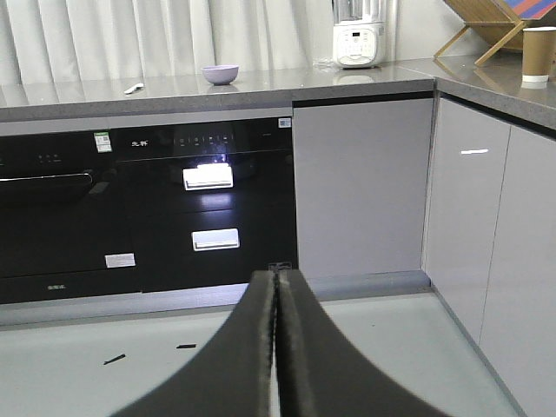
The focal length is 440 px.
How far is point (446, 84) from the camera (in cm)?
130.9
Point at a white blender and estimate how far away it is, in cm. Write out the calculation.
Location: (360, 19)
Opposite edges: (334, 33), (385, 33)
Apparent size = 385 − 334 = 51 px
Real size ≈ 19.4 cm
Distance from the camera = focal length × real size ÷ apparent size = 440 × 19.4 ÷ 51 = 167.4 cm
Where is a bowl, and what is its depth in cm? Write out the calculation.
Location: (217, 74)
Opposite edges: (203, 75), (236, 75)
Apparent size = 236 − 203 = 33 px
Real size ≈ 11.2 cm
Distance from the camera = focal length × real size ÷ apparent size = 440 × 11.2 ÷ 33 = 149.3 cm
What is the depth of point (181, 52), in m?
1.92
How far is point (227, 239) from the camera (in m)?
1.57
